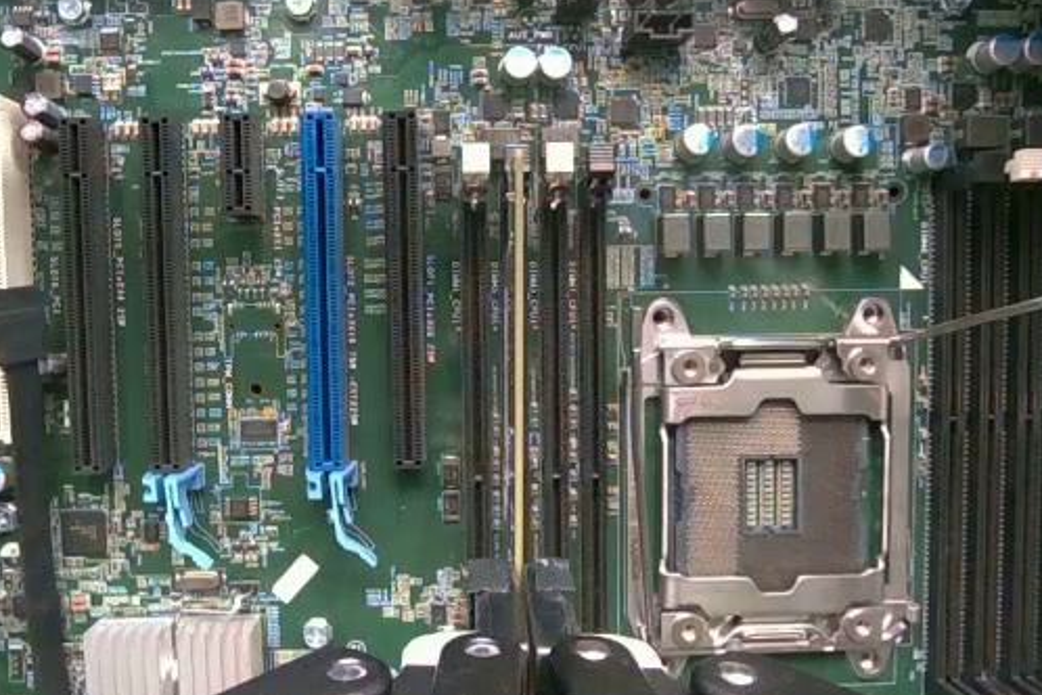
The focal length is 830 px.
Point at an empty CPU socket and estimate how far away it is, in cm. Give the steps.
Location: (764, 474)
Edge pixels: (661, 491), (908, 483)
Size in pixels = sqrt((908 - 661)**2 + (491 - 483)**2) = 247 px
True size ~ 6.7 cm
Depth = focal length * true size / size in pixels = 830 * 6.7 / 247 = 22.5 cm
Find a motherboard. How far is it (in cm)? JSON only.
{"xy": [243, 315], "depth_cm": 21.6}
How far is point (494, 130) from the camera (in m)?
0.213
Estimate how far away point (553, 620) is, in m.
0.129
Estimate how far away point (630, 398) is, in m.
0.213
